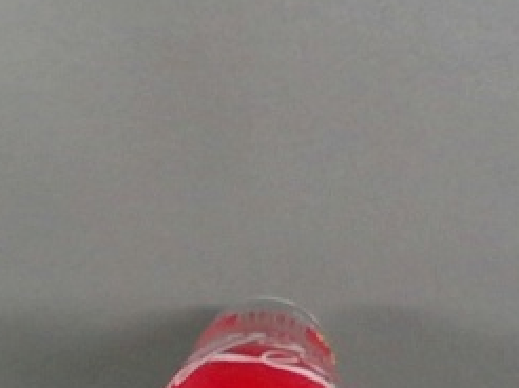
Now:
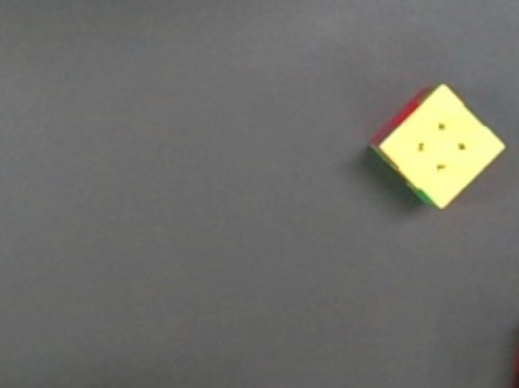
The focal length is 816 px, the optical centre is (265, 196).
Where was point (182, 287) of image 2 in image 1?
[286, 200]
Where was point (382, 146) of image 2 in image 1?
out of view
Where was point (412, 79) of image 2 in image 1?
out of view
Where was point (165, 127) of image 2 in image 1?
out of view
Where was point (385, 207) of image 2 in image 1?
out of view
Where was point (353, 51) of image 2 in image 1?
out of view
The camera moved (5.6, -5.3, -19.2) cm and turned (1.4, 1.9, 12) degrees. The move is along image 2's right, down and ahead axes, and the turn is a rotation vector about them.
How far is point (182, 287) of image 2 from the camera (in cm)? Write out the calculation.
Match in image 1: (286, 200)
Lens distortion: small
Corrected for the turn = (286, 200) rotated by (-1.4, -1.9, -12) degrees = (262, 218)
Parallax in x = 262 - 182 = 80 px
Pixels from centre = 262 - 265 = -3 px
Depth = (focal length · move right - pixels from centre · move ahead) / parallax = (816 · 5.6 - (-3) · (-19.2)) / 80 = (4569.6 - 57.6) / 80 = 4512 / 80 = 56.4 cm
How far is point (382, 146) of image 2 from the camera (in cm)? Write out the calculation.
Match in image 1: out of view, so can't triangulate
Depth ≈ 50.4 cm
